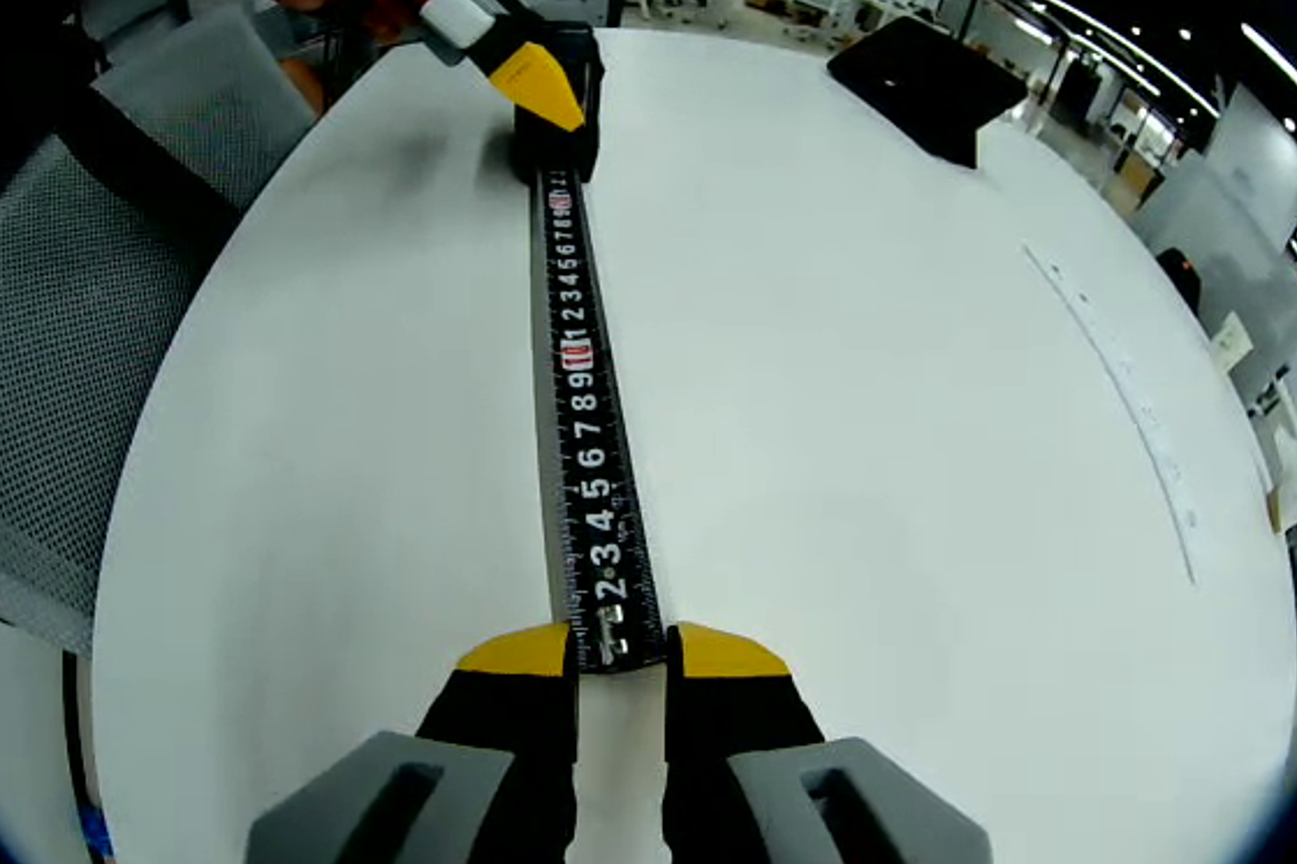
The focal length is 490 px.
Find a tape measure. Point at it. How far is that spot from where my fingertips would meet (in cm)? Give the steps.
Where the fingertips would meet: at (639, 605), depth ≈ 12.5 cm
Tape measure: at (589, 487), depth ≈ 13.3 cm
Forward = object depth - fingertip depth = 13.3 - 12.5 = 0.8 cm
Right of the fingertips ≈ -1.4 cm
Down from the fingertips ≈ -3.3 cm
Total distance = sqrt(forward^2 + right^2 + down^2) = sqrt(0.8^2 + (-1.4)^2 + (-3.3)^2) = 3.7 cm
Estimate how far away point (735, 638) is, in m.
0.094
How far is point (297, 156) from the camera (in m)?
0.284
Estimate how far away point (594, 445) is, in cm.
14.3
